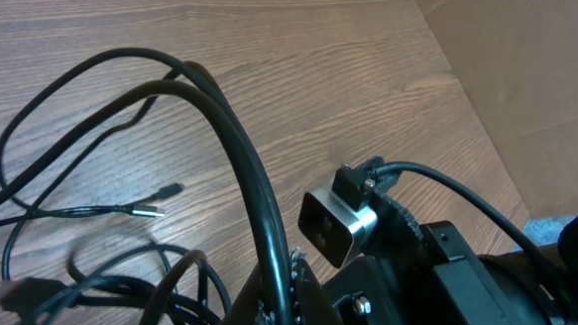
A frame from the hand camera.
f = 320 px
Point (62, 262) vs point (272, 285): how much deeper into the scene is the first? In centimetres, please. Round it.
My estimate is 21 centimeters.
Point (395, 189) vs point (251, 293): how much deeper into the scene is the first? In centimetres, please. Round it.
My estimate is 49 centimeters.
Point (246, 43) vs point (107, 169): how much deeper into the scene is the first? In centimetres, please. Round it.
My estimate is 15 centimeters.
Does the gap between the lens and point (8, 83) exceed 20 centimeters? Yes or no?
Yes
